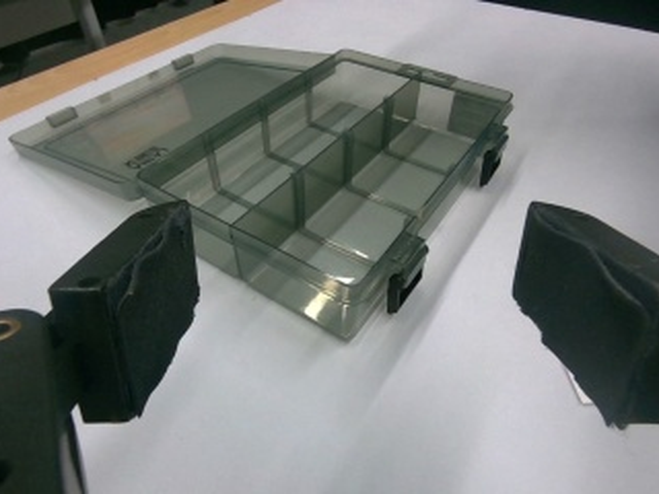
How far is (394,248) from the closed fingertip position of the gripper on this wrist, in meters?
0.08

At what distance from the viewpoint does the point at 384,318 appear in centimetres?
21.1

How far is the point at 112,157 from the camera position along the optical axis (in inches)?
11.58

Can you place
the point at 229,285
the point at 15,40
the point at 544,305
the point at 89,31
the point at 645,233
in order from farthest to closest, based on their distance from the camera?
the point at 89,31
the point at 15,40
the point at 645,233
the point at 229,285
the point at 544,305

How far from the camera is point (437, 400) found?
0.18m

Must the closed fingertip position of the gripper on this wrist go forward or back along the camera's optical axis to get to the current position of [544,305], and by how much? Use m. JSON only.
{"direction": "back", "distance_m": 0.019}

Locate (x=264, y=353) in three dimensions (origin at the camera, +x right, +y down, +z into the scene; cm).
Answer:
(-2.9, 4.7, 19.7)

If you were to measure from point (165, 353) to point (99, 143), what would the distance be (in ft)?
0.88

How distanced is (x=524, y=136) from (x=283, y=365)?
0.25 metres

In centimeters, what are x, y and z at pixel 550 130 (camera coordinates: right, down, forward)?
(16.6, -8.7, 33.5)

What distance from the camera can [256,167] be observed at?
0.29 metres

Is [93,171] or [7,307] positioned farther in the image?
[93,171]

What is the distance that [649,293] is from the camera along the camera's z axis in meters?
0.07

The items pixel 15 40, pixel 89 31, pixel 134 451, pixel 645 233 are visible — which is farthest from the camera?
pixel 89 31

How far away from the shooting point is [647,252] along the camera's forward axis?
0.256ft

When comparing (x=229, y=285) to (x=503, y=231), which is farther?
(x=503, y=231)

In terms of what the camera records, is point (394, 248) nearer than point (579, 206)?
Yes

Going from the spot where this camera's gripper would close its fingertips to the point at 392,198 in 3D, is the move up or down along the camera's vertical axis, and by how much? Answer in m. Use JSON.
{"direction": "up", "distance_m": 0.031}

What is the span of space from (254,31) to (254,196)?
0.919 feet

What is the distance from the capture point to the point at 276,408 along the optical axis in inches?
7.06

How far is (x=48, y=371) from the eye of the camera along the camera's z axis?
0.191 ft

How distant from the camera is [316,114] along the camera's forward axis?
1.087 ft

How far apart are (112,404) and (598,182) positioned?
1.015ft

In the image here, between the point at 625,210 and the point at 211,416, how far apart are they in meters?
0.26

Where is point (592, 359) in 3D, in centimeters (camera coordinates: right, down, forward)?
(4.8, 2.1, 8.2)

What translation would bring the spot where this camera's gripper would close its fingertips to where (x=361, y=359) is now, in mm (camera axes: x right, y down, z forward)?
(5, 47, 84)

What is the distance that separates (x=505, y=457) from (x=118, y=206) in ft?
0.78
